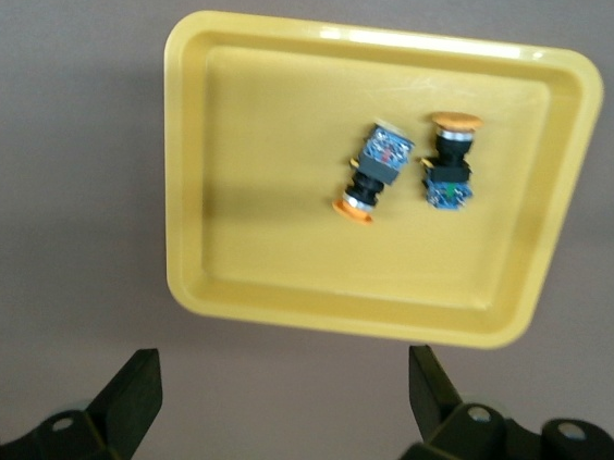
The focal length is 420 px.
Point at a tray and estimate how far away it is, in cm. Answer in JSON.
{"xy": [245, 297], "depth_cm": 39.8}
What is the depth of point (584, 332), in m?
0.402
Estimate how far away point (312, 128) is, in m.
0.355
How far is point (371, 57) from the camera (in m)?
0.326
